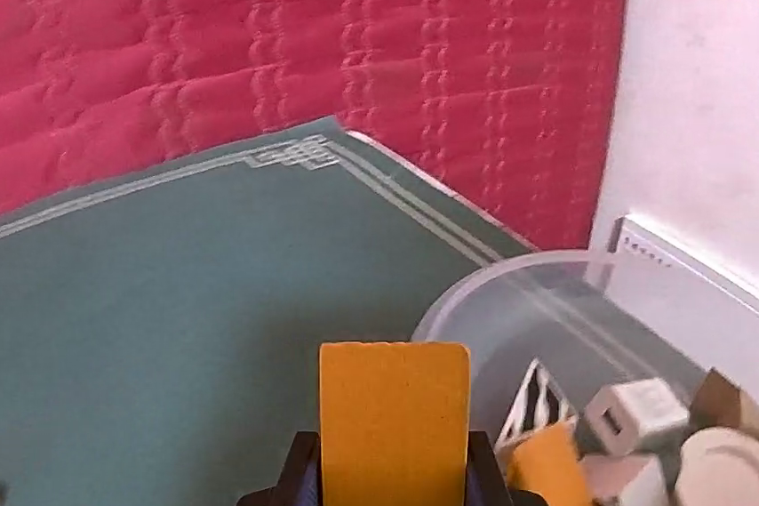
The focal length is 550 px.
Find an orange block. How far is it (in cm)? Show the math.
Location: (390, 403)
Endpoints: (321, 469), (465, 469)
Size in pixels = 465 - 321 = 144 px
Real size ≈ 2.8 cm
Distance = focal length · real size / size in pixels = 550 · 2.8 / 144 = 10.7 cm
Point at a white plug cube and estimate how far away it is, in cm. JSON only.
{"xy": [637, 415], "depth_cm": 21.3}
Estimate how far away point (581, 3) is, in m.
0.652
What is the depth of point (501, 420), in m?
0.258
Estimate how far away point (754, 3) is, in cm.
56.1
